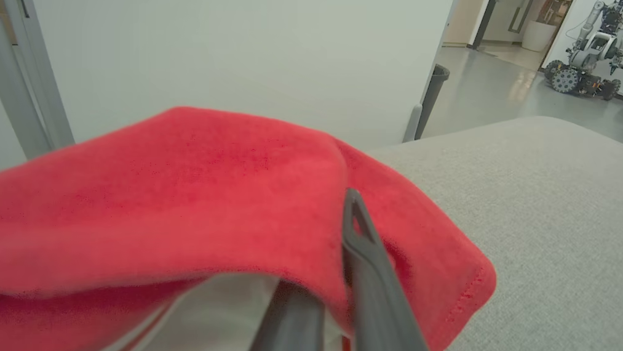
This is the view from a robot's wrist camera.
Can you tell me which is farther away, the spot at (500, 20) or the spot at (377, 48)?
spot at (500, 20)
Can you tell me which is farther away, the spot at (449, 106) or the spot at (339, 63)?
spot at (449, 106)
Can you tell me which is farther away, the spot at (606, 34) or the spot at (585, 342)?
spot at (606, 34)
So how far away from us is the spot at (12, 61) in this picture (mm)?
452
